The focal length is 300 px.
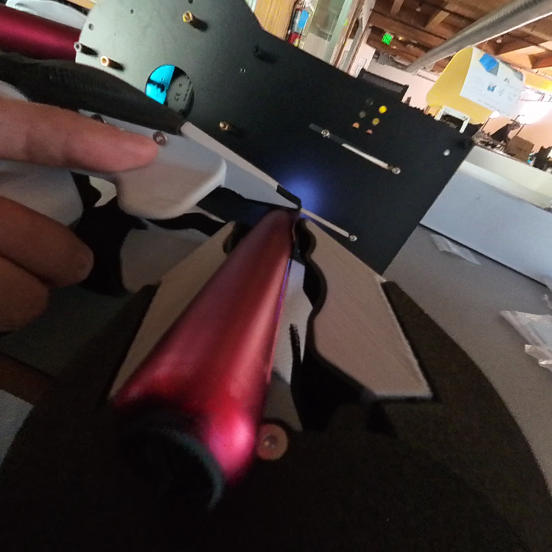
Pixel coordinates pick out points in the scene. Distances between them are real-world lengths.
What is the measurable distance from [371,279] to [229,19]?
0.200 meters

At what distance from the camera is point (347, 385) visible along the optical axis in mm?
68

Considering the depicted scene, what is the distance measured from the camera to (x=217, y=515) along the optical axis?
0.046 meters

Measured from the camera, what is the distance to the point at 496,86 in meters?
1.131

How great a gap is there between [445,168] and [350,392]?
0.611 ft

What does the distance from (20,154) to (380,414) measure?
0.133 metres

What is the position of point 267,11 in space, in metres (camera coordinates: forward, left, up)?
(2.096, 0.066, 2.030)

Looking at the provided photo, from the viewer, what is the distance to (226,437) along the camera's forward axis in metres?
0.051

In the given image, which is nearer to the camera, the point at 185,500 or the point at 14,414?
the point at 185,500

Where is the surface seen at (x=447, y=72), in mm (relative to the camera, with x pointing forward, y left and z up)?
(1162, -711, 851)

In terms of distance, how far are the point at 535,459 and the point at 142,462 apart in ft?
0.225

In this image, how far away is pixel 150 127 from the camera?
121 mm

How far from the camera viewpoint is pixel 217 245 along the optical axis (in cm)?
11.1

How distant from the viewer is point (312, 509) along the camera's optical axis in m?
0.047

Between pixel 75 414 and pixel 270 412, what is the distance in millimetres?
95

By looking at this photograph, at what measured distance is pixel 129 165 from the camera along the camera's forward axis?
113 mm

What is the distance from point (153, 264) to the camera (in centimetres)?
13.6

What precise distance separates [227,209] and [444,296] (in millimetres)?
231

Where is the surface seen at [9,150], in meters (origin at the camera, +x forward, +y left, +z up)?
(0.094, 0.089, 0.042)
